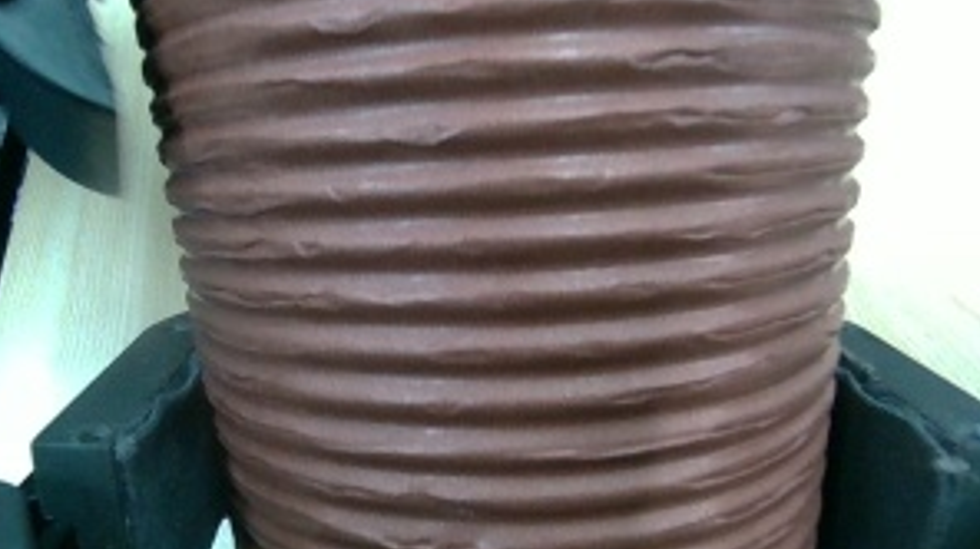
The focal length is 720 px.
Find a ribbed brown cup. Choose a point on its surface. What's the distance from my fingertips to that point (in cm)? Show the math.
Where the fingertips would meet: at (492, 352), depth ≈ 11.2 cm
Ribbed brown cup: at (514, 312), depth ≈ 5.3 cm
Ahead = object depth − fingertip depth = 5.3 − 11.2 = -5.9 cm
Right of the fingertips ≈ -0.3 cm
Down from the fingertips ≈ -0.6 cm
Total distance = √(ahead² + right² + down²) = √((-5.9)² + (-0.3)² + (-0.6)²) = 5.9 cm
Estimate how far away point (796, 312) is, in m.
0.060
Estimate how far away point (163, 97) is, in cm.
6.5
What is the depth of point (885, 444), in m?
0.070
